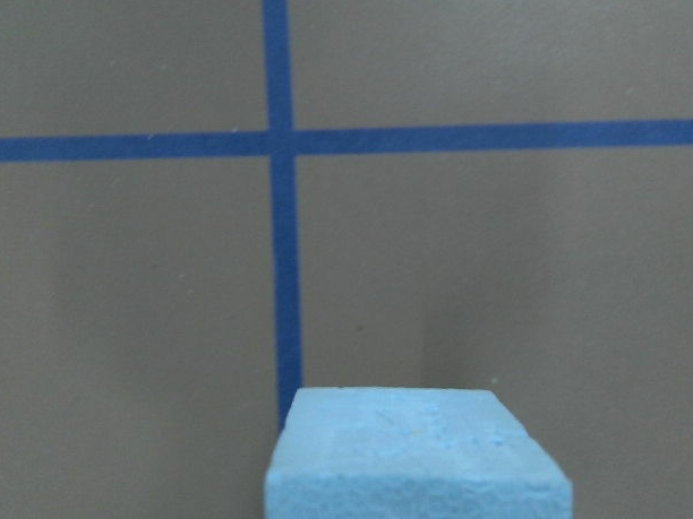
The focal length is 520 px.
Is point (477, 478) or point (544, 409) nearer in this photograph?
point (477, 478)

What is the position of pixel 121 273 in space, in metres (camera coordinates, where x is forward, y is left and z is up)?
(0.213, 0.091, -0.006)

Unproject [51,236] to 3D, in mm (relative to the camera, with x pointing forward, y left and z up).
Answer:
(213, 120, 9)

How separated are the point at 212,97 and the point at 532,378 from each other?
167 mm

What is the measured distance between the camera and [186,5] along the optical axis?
208mm

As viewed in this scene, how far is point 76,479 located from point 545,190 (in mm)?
220

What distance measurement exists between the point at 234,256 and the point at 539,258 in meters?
0.118

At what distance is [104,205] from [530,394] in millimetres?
184

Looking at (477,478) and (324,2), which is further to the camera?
(324,2)

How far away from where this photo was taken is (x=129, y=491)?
0.214 meters

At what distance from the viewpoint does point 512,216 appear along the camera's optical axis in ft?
0.645

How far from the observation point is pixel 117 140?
21.1 centimetres

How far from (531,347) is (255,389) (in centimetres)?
10.9

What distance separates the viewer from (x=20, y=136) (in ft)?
0.702

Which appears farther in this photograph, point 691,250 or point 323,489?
point 691,250

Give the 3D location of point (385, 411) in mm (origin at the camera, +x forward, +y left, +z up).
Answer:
(144, -11, -42)

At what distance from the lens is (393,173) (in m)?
0.201

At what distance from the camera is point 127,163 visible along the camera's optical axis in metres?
0.211

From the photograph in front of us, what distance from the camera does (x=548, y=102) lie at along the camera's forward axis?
197 mm

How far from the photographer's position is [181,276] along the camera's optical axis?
210 mm
